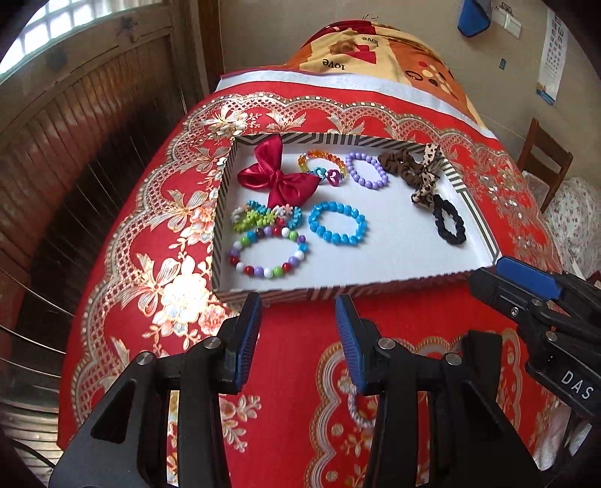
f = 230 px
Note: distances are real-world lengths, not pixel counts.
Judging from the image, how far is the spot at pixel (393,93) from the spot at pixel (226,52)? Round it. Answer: 0.60 m.
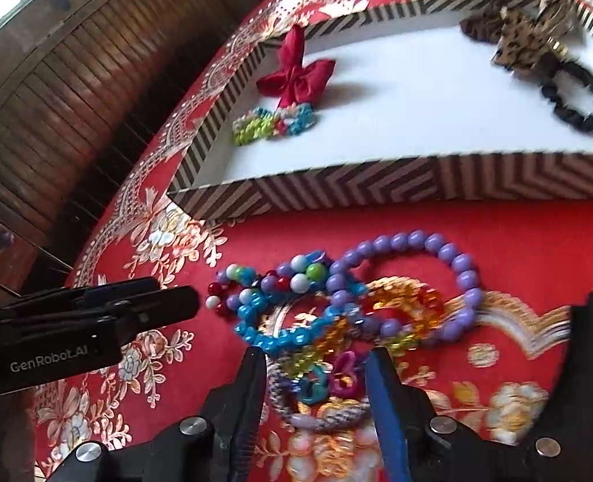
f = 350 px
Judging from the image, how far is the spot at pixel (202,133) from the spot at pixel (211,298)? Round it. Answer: 0.15 m.
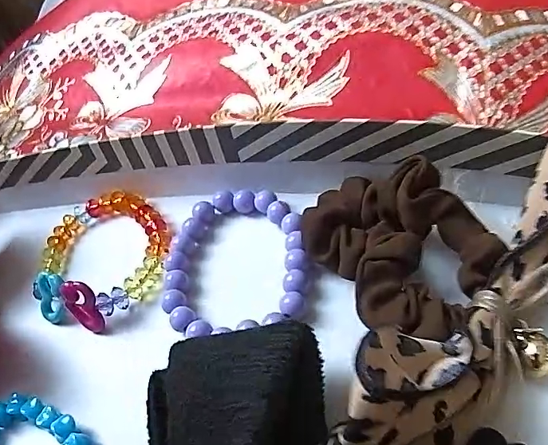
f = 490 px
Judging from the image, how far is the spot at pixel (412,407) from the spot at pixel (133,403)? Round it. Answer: 0.10 m.
